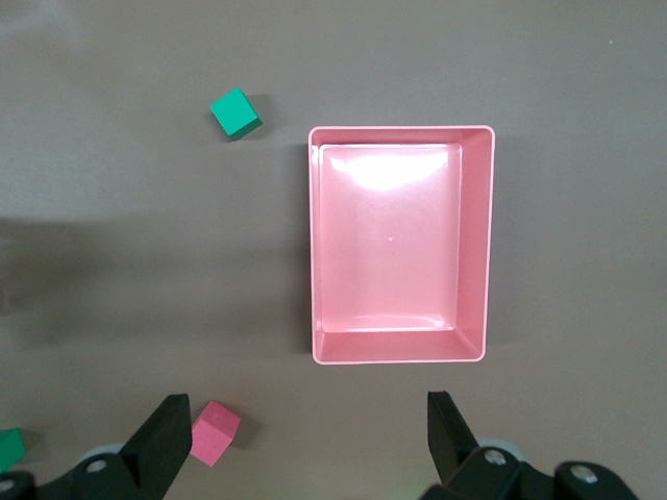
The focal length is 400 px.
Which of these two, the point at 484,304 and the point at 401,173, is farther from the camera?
the point at 401,173

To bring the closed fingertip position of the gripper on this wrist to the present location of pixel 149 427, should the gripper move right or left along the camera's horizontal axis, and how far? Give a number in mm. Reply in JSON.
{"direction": "left", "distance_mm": 47}

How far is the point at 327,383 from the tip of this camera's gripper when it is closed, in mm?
534

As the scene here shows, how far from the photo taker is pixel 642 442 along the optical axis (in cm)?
69.5

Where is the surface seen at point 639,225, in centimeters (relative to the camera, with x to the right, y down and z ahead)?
(48.1, -4.2, 63.3)

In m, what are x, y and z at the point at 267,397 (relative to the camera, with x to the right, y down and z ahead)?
(-0.115, 0.245, 0.676)

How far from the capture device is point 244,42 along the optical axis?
1.917 feet

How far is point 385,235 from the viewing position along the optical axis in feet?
2.079

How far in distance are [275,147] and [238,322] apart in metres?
0.284

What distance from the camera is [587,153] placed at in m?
0.614

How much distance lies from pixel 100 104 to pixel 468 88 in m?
0.549

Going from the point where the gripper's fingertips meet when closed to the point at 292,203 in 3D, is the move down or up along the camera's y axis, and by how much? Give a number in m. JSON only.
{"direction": "up", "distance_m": 0.134}

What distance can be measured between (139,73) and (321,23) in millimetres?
278

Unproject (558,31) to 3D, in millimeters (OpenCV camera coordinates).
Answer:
(325, -323, 585)

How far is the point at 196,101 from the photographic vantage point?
1.960ft

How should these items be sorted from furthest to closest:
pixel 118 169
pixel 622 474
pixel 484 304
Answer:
1. pixel 622 474
2. pixel 118 169
3. pixel 484 304

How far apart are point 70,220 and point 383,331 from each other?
1.719 ft

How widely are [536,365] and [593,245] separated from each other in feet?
0.710

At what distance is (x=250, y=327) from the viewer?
0.655 metres

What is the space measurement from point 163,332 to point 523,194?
61.6 cm

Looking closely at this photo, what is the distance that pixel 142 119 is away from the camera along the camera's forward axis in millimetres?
601

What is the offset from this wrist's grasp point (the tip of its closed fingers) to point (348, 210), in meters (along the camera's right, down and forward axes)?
(0.030, -0.123, 0.463)

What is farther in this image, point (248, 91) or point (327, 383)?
point (327, 383)

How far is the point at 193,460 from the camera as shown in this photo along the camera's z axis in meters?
0.694

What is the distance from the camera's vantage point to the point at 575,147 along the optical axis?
612 mm

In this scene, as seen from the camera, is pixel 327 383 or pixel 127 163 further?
pixel 327 383

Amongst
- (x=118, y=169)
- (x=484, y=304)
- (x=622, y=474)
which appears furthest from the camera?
(x=622, y=474)
